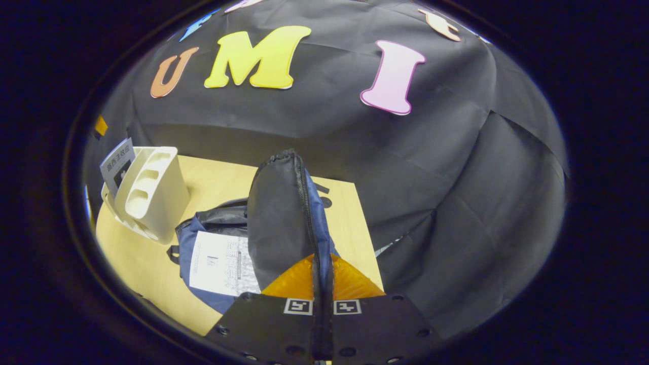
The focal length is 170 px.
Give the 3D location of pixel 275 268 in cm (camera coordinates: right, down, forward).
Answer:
(-4.6, 8.1, 15.2)

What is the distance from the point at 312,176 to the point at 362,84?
44.9 centimetres

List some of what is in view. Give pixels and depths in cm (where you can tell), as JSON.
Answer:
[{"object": "schoolbag", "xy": [203, 227], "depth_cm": 33.0}, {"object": "book", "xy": [218, 263], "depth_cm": 28.8}, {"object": "shelf", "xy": [152, 198]}]

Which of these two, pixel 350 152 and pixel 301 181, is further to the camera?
pixel 350 152

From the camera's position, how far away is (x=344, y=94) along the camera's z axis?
414mm

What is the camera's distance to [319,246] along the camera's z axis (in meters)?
0.135

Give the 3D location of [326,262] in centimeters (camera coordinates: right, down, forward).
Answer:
(0.5, 5.8, 12.5)

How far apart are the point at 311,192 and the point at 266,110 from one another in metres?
0.483

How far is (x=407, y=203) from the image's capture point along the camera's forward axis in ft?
2.310

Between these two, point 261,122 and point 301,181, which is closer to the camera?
point 301,181

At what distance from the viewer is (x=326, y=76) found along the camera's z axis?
1.232 feet

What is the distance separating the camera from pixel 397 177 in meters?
0.632

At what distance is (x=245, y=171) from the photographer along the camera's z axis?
0.627 meters

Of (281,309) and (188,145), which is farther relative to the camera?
(188,145)

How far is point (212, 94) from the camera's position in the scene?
15.66 inches

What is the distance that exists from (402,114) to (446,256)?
68.9 cm

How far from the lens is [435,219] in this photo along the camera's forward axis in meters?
0.665

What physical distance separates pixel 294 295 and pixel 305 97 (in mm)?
547
